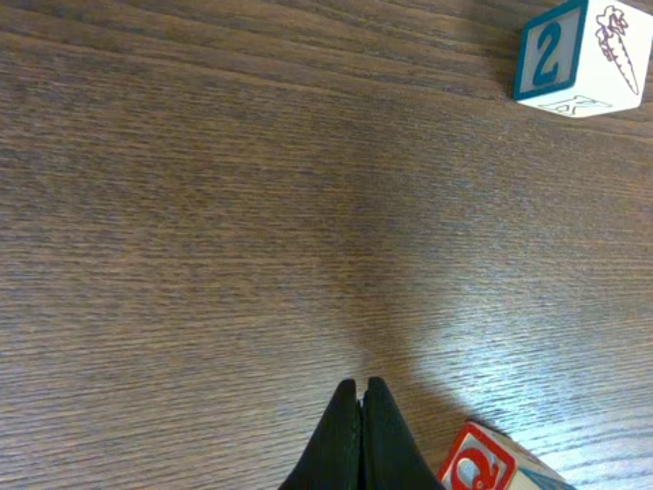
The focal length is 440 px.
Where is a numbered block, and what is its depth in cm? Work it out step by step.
Position in the image: (587, 41)
Endpoints: (521, 47), (646, 67)
Span in the image = √((646 − 521)² + (67 − 47)²) = 127 px
True span ≈ 4.2 cm
Depth = focal length × true span ÷ span in the image = 440 × 4.2 ÷ 127 = 14.6 cm
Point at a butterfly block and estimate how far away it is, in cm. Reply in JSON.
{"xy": [490, 463], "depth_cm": 15.5}
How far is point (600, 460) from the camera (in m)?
0.208
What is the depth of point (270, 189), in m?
0.137
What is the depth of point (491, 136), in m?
0.165
